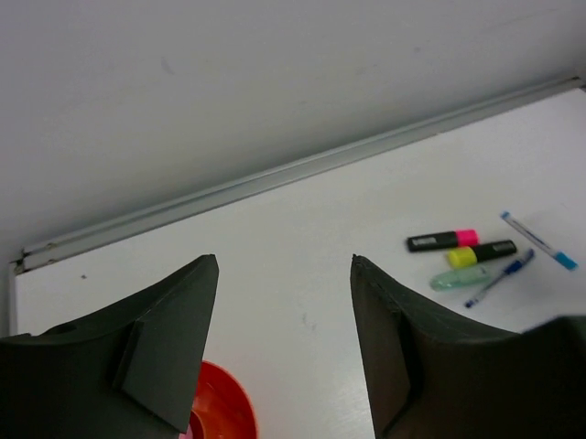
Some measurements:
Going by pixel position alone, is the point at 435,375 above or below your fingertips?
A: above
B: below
B
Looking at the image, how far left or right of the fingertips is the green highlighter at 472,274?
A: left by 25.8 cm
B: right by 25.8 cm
B
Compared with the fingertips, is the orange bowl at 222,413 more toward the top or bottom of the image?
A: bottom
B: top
A
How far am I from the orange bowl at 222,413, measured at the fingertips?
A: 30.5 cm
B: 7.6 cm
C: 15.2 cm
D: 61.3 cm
A
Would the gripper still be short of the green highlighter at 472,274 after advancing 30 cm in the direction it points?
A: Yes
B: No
B
